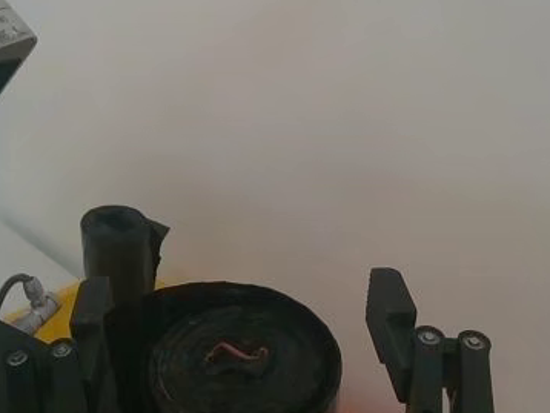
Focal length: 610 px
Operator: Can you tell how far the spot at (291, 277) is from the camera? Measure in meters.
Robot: 0.403m.
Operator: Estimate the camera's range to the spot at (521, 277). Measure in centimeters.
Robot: 30.4cm.
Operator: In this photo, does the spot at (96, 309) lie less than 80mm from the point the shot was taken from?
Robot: No.
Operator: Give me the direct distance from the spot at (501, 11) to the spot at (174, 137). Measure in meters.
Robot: 0.233m.
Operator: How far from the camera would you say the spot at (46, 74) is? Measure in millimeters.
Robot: 489mm.
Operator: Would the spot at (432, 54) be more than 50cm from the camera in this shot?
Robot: No.
